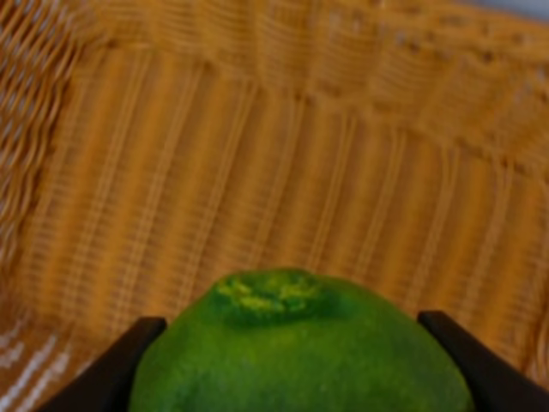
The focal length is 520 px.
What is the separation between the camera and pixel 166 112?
0.24 m

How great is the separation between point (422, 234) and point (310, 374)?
0.551 ft

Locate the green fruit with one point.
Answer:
(292, 352)

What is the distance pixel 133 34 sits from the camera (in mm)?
232

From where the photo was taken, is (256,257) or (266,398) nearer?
(266,398)

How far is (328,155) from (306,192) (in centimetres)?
2.0

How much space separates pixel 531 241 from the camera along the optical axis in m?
0.23

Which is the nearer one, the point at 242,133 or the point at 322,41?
the point at 322,41

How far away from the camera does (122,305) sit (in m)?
0.23

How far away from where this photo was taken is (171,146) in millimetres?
238

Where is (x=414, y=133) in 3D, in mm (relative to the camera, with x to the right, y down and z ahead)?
(64, -34, 235)

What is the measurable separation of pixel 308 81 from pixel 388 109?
0.122 ft

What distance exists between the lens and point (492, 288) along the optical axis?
0.23 metres

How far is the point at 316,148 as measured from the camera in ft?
0.78

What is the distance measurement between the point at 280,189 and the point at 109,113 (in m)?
0.09

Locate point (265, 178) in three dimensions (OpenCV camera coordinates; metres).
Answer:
(-0.004, -0.014, 0.239)

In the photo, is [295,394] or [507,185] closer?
[295,394]

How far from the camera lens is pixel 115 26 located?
0.23 metres
